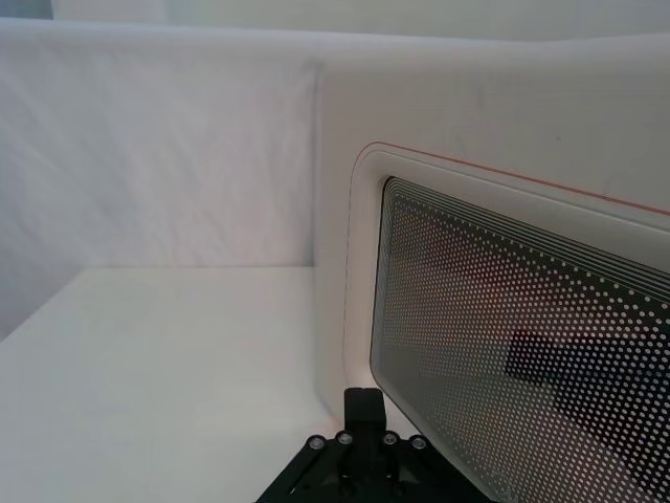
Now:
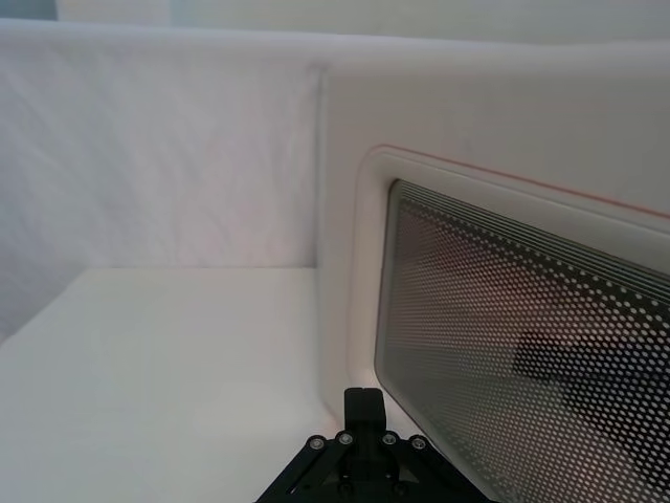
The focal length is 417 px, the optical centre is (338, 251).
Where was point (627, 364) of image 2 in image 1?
[620, 361]
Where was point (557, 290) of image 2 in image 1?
[550, 287]
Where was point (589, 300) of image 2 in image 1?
[582, 296]
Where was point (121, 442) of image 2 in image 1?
[118, 442]
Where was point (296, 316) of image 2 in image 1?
[294, 315]
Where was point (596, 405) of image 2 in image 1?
[587, 407]
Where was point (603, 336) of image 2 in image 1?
[596, 333]
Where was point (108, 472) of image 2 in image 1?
[104, 471]
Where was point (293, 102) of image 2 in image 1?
[289, 100]
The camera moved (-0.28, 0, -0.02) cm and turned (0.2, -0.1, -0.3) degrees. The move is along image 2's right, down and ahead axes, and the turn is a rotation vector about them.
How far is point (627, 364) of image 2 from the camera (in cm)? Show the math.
Same point in image 1: (620, 361)
Lens distortion: small
With the camera's turn undone = (620, 361) rotated by (-0.2, 0.1, 0.3) degrees = (621, 364)
Shift in x = 621 − 627 = -6 px, too small to triangulate
Depth ≈ 12.3 cm
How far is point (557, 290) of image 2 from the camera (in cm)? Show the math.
Same point in image 1: (550, 287)
Lens distortion: small
With the camera's turn undone = (550, 287) rotated by (-0.2, 0.1, 0.3) degrees = (551, 290)
Shift in x = 551 − 557 = -6 px, too small to triangulate
Depth ≈ 14.0 cm
